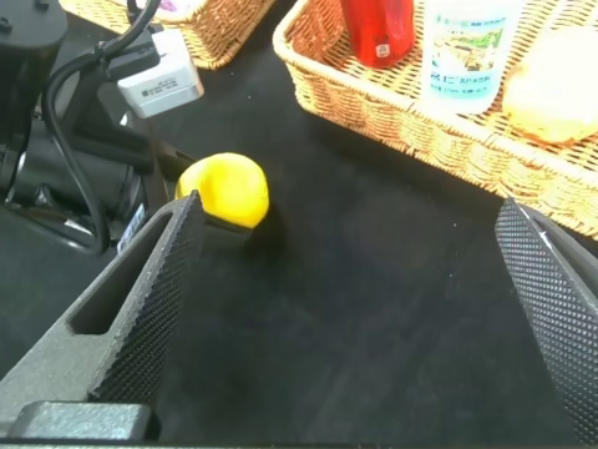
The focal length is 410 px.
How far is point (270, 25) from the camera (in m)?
0.421
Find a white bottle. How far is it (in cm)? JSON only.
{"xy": [470, 25], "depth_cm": 24.1}
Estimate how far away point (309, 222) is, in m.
0.332
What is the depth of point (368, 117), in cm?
32.0
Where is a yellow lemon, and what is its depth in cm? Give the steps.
Position in the image: (227, 180)
Opposite edges: (190, 167), (269, 205)
Size in pixels = √((269 − 190)² + (205 − 167)²) = 88 px
Physical size ≈ 6.4 cm
Depth = focal length × physical size ÷ size in pixels = 410 × 6.4 ÷ 88 = 29.8 cm
